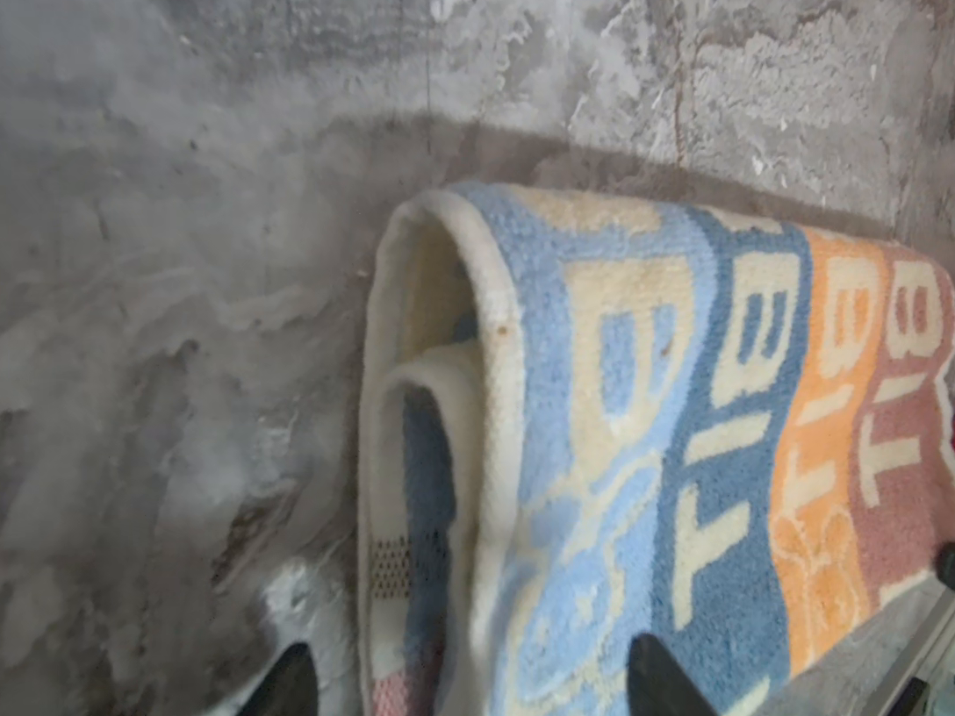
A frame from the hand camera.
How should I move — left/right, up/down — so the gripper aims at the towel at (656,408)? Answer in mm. right 41 millimeters, up 18 millimeters
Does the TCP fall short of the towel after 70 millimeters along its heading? no
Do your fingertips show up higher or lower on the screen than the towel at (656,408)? lower
